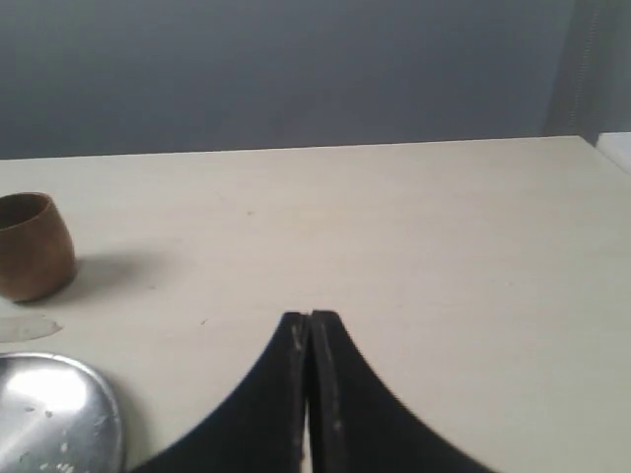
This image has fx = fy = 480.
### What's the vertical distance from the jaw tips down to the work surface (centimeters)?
About 18.4 centimetres.

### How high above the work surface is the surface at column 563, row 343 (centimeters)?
About 0.0 centimetres.

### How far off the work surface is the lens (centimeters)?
About 27.5 centimetres.

